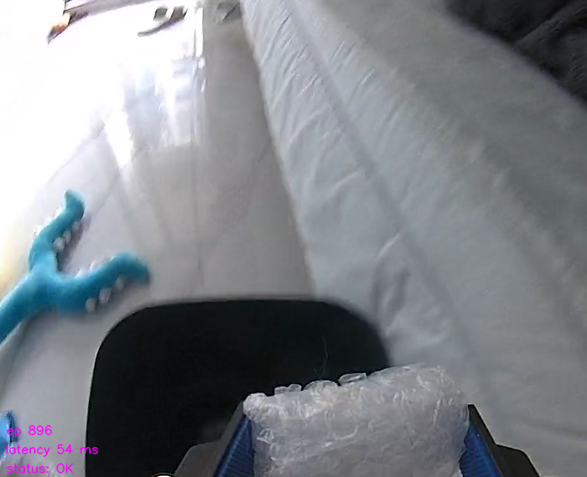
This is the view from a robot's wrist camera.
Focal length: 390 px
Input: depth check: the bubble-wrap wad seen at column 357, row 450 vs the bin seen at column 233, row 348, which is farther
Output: The bin
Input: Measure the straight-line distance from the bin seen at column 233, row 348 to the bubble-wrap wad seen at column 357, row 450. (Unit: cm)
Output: 22.3 centimeters
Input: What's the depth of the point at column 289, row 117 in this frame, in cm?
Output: 43.1 centimeters
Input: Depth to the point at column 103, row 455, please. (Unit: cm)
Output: 21.9 centimeters
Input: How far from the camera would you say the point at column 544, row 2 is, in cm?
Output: 23.3 centimeters
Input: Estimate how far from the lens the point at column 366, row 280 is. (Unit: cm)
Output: 27.0 centimeters
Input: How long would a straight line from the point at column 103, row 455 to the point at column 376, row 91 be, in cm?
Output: 32.0 centimeters
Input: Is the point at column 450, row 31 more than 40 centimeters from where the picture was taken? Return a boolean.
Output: False
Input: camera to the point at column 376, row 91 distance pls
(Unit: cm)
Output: 26.8 centimeters
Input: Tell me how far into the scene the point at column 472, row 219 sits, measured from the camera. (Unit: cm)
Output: 18.3 centimeters
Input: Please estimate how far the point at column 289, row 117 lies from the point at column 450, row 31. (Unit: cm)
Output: 20.3 centimeters
